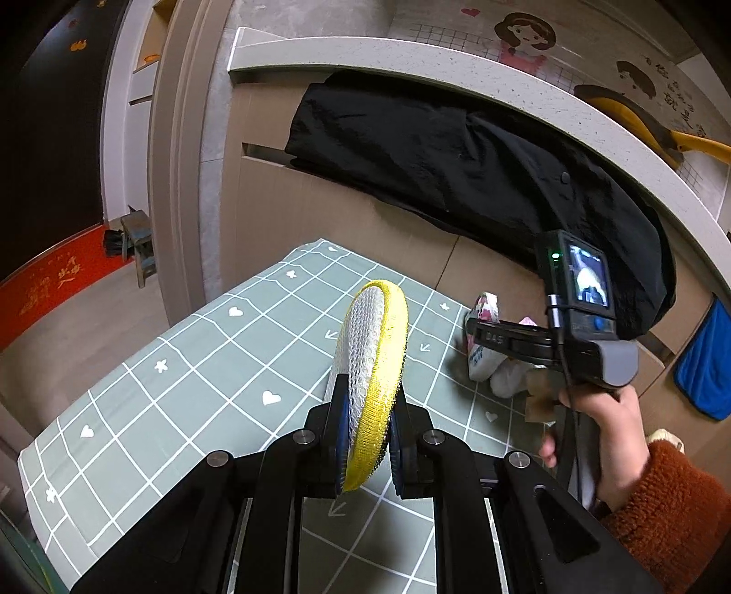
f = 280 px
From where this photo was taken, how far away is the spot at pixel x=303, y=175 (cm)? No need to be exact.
43

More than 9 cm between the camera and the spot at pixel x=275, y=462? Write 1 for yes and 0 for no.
0

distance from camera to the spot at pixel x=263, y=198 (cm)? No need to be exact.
49

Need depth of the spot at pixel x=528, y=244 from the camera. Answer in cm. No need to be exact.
30

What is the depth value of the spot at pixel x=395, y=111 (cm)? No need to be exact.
30

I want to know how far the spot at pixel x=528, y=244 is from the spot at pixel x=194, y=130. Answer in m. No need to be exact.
0.59

